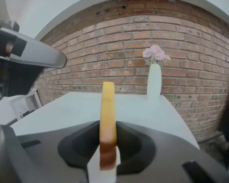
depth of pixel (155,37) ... 32.2cm.
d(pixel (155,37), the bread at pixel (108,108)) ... 48.2cm.
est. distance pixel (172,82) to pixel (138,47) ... 31.3cm.
